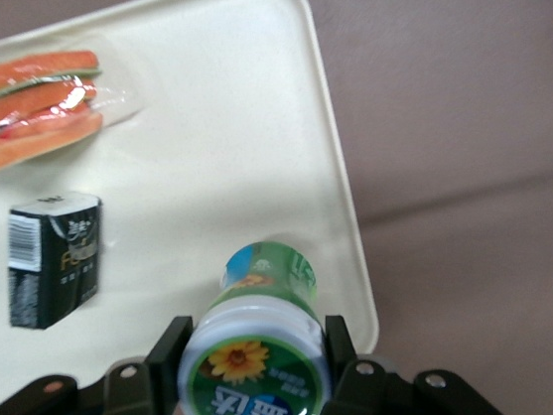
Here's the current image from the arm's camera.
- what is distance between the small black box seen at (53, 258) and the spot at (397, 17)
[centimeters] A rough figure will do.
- 25 centimeters
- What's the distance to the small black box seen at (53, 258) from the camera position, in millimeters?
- 228 millimeters
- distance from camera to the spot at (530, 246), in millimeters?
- 249 millimeters
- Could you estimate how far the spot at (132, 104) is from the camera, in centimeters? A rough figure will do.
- 25 centimeters
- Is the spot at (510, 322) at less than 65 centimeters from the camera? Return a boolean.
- true
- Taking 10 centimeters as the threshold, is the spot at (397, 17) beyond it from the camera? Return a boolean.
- true
